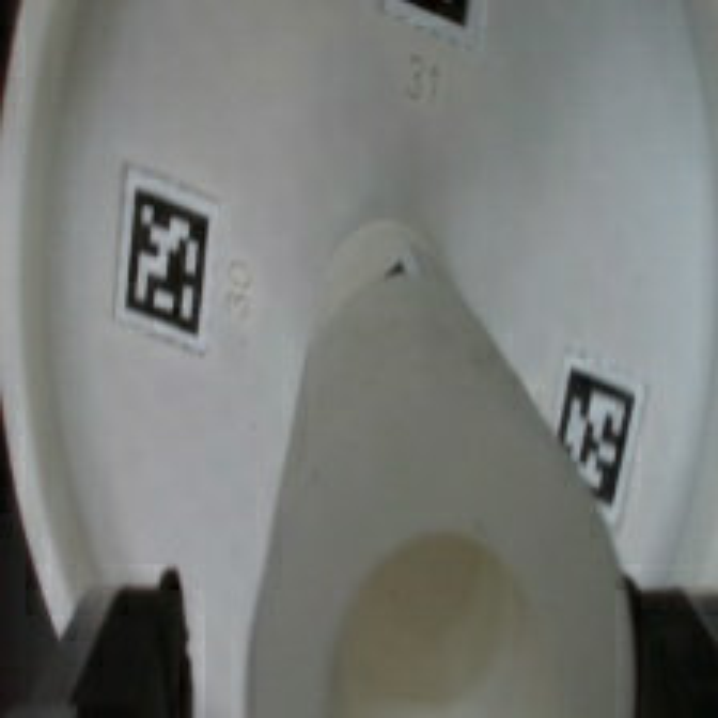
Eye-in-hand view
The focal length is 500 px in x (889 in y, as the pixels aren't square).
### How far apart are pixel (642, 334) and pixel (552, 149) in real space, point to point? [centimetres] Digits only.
4.2

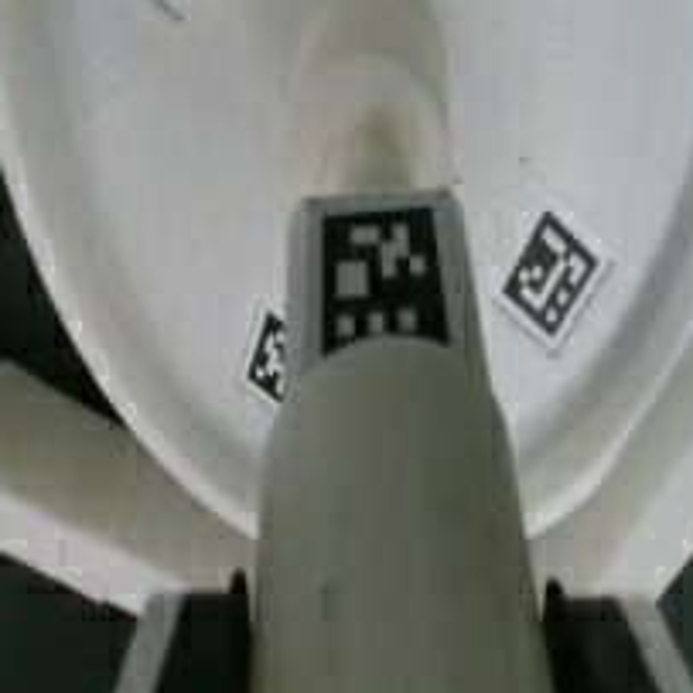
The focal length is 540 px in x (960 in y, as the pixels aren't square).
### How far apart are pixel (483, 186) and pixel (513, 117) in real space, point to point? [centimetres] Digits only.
1.3

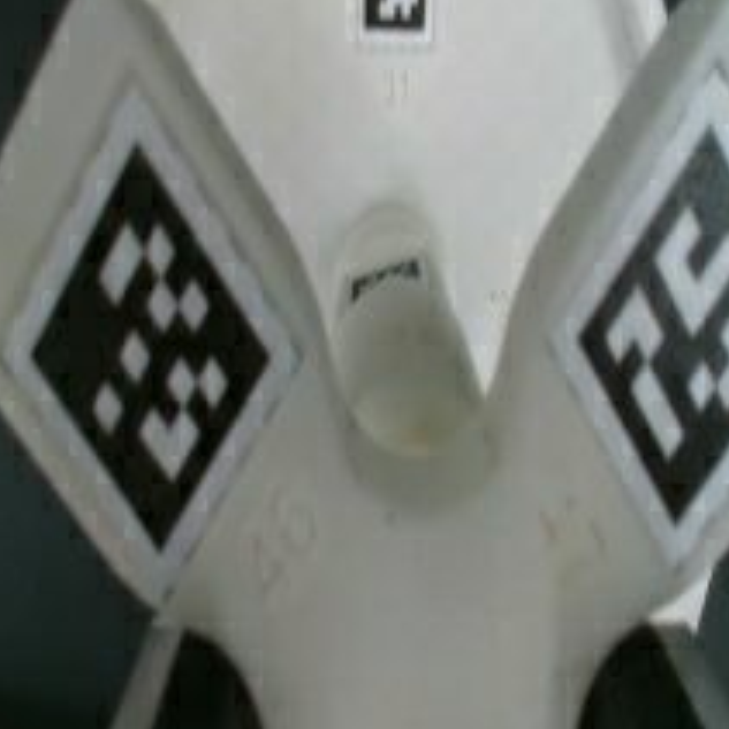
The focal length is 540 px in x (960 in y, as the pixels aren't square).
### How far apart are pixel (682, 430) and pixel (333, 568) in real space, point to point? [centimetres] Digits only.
4.4

